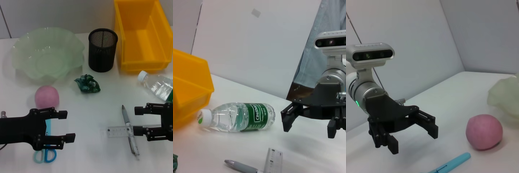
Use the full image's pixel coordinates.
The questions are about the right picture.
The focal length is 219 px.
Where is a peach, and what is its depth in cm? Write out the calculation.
Pixel: (484, 131)
Edges: (465, 132), (502, 132)
Span in the image = 502 - 465 = 37 px
Physical span ≈ 6.4 cm
Depth = focal length × physical span / span in the image = 219 × 6.4 / 37 = 37.9 cm
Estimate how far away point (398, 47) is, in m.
0.870
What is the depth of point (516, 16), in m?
0.583
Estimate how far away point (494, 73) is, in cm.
79.3
